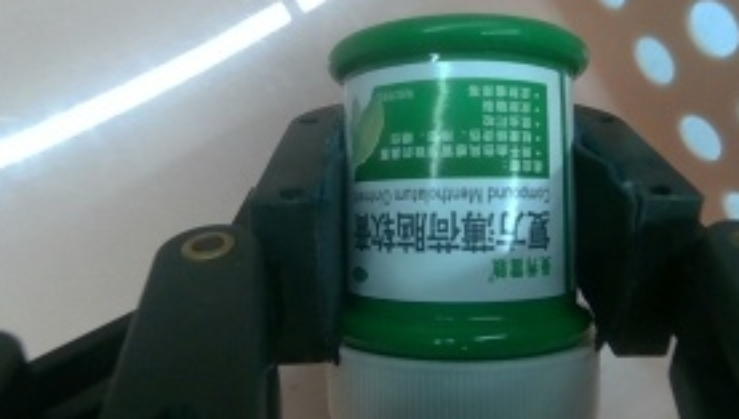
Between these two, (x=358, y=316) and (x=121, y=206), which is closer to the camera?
(x=358, y=316)

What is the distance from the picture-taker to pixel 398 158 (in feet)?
0.254

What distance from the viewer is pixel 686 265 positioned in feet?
0.238

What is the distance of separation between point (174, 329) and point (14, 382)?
0.64 inches

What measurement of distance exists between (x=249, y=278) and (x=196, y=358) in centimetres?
1.3

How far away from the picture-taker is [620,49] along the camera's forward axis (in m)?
0.101

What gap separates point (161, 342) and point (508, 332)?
0.136 ft

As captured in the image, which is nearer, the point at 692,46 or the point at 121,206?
the point at 692,46

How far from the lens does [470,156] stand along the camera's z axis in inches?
2.89

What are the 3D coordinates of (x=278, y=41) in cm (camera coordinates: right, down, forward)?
(-1.7, -3.3, 11.3)

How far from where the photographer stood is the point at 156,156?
0.112 m

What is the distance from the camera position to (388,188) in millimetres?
79

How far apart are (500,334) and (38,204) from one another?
0.088m

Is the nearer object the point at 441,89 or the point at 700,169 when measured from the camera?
the point at 441,89

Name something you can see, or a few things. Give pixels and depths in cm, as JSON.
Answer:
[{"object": "white-and-green printed label", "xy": [460, 201], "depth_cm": 7.4}]

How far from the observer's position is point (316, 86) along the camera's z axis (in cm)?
11.3

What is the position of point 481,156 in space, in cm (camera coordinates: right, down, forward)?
(1.5, -0.7, 7.3)

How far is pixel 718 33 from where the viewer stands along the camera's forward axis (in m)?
0.078
